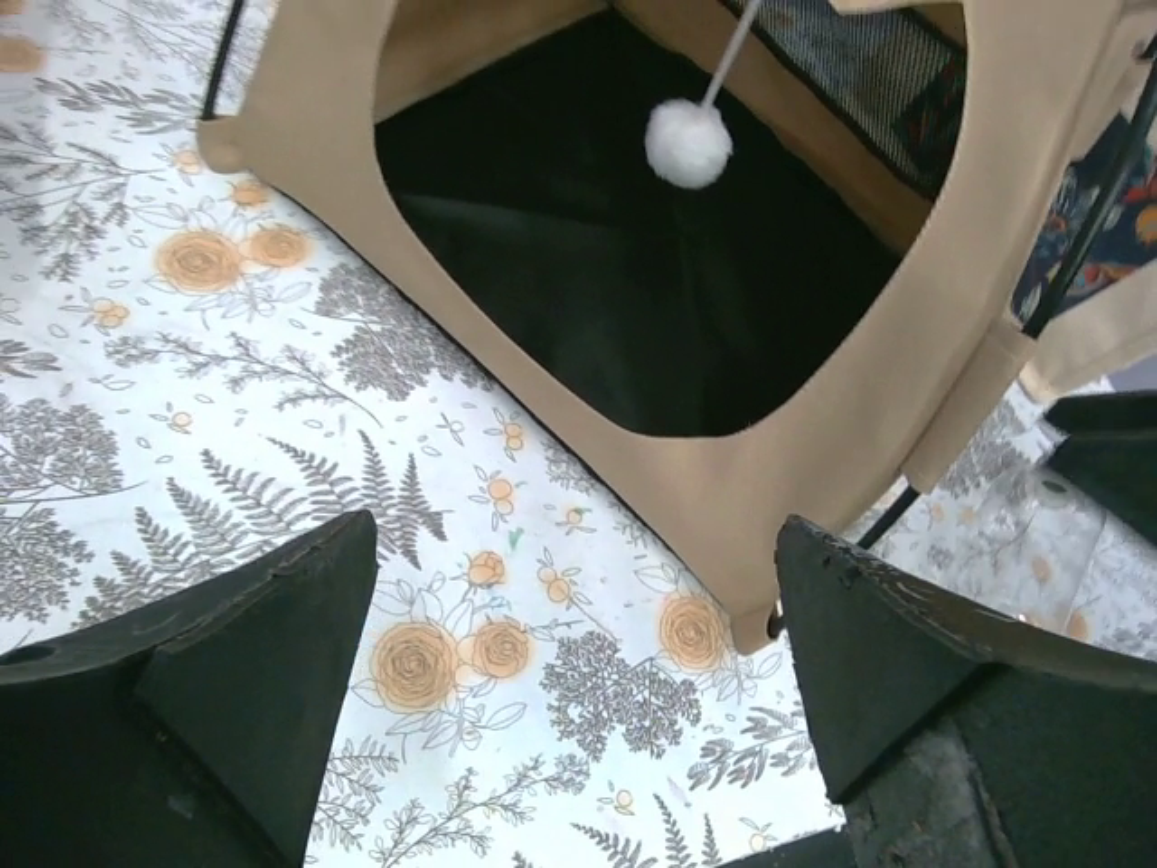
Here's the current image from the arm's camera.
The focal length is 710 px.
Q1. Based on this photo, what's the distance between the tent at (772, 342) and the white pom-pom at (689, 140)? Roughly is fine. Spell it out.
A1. two hundred millimetres

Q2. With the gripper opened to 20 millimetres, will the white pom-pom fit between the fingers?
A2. no

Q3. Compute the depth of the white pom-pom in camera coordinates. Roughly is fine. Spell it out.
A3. three hundred twenty-four millimetres

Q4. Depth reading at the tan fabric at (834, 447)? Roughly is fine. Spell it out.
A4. three hundred one millimetres

